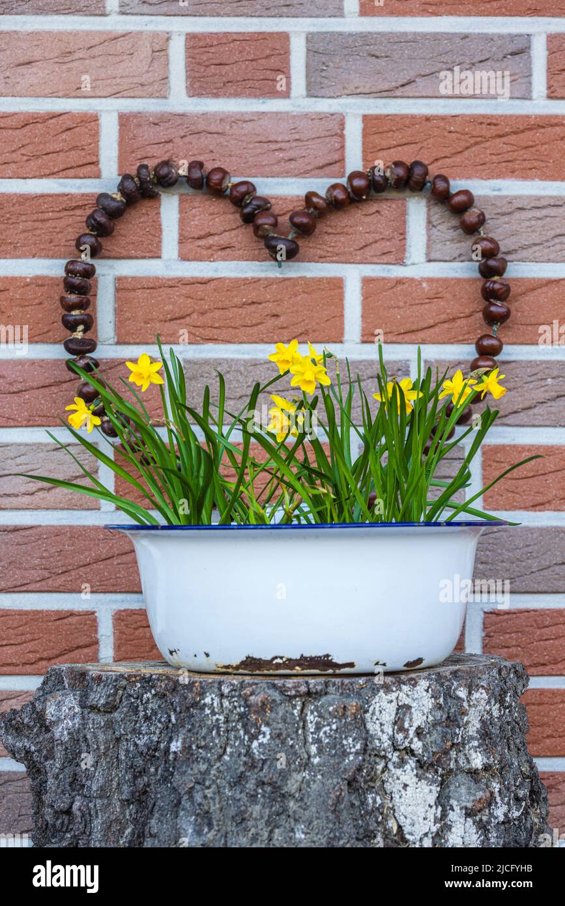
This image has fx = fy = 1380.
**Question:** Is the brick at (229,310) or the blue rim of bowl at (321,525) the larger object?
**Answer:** the blue rim of bowl

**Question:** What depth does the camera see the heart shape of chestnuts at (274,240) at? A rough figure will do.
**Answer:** approximately 1.5 meters

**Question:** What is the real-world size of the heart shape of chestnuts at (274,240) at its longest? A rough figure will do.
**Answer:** approximately 0.5 meters

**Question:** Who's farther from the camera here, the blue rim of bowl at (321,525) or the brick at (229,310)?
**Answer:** the brick

